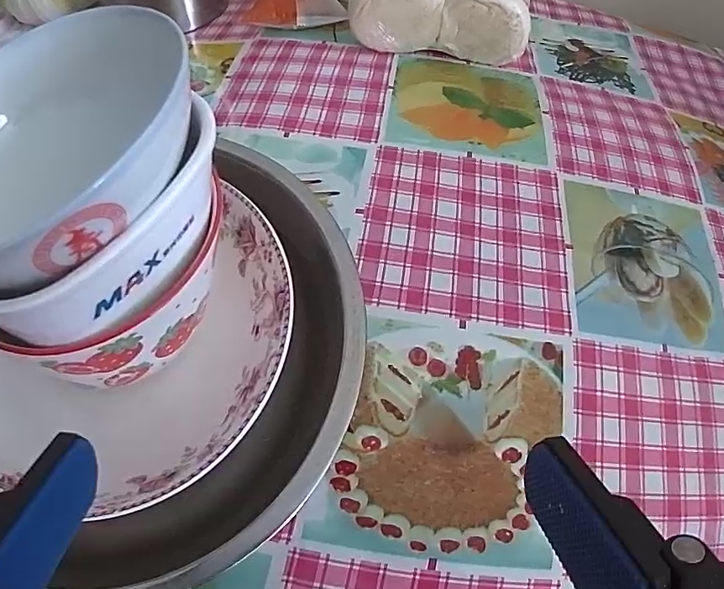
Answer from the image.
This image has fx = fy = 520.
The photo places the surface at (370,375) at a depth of 250 millimetres.
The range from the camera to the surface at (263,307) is 219 millimetres.
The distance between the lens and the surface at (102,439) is 190 millimetres.
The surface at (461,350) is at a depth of 257 millimetres.
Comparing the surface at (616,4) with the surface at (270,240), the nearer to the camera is the surface at (270,240).
